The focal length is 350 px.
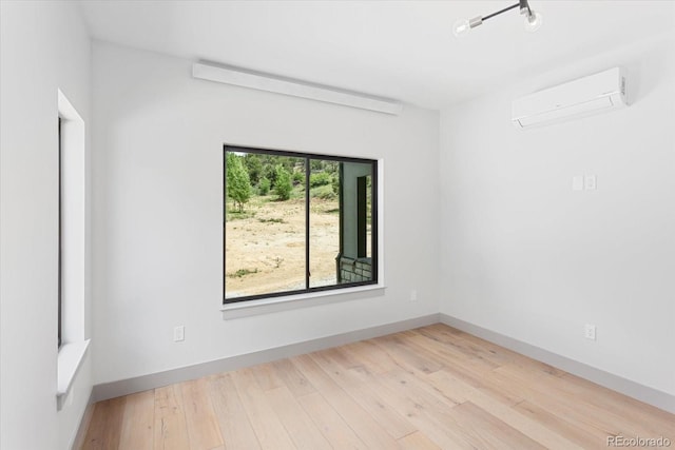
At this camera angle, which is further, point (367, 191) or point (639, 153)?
point (367, 191)

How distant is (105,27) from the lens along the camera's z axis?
221 cm

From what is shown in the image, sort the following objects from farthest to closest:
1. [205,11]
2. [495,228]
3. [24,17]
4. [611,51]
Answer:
[495,228], [611,51], [205,11], [24,17]

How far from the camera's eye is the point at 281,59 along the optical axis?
2.69 m

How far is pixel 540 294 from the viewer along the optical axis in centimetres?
307

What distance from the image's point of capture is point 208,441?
199cm

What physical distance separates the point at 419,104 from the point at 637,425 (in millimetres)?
3202

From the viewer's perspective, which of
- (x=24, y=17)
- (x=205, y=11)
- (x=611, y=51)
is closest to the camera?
(x=24, y=17)

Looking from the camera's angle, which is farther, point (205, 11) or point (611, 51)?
point (611, 51)

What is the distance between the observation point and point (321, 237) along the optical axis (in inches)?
140

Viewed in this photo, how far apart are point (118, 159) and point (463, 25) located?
2.33 metres

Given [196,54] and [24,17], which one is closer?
[24,17]

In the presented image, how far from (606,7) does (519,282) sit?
2.18 metres

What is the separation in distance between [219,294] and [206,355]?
48 cm

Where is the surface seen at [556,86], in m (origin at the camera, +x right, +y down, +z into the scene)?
(1.74, -1.10, 2.76)

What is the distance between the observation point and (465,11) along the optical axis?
208 cm

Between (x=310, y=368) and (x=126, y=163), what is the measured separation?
83.0 inches

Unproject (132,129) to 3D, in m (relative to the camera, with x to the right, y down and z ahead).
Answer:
(-1.46, -0.68, 2.46)

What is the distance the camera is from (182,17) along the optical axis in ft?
7.00

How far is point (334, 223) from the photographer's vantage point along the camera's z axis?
145 inches

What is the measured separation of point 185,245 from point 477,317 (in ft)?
9.59

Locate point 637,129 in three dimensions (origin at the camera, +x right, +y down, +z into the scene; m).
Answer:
(2.12, -0.68, 2.44)

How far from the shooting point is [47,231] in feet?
4.81
